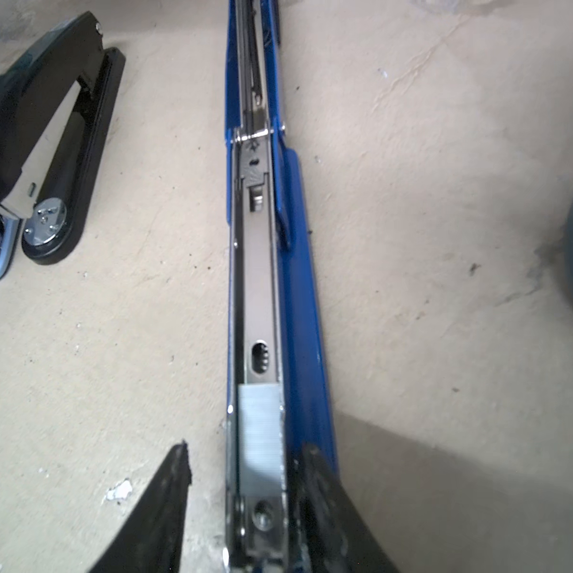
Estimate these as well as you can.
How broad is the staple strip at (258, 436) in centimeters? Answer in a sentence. My estimate is 1.2 cm.
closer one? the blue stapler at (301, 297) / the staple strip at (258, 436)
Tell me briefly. Going with the staple strip.
